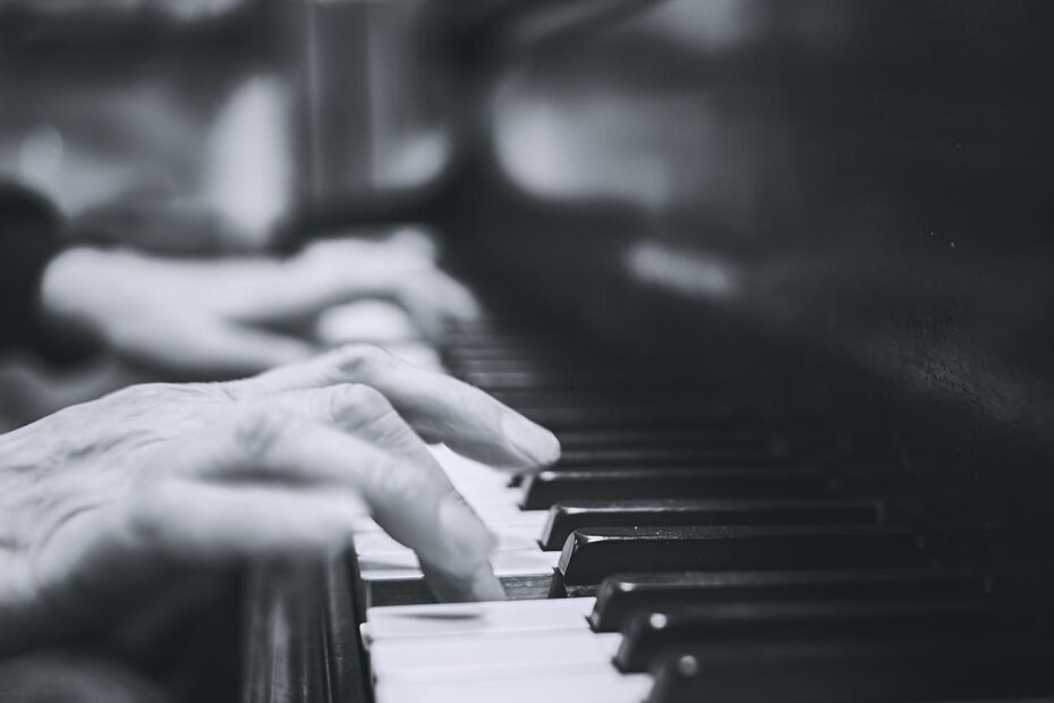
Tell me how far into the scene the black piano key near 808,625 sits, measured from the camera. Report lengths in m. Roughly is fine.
0.37 m
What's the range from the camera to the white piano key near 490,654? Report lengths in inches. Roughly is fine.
15 in
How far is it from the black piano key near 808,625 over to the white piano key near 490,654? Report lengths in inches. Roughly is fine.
3 in
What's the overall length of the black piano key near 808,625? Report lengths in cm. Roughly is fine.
9 cm
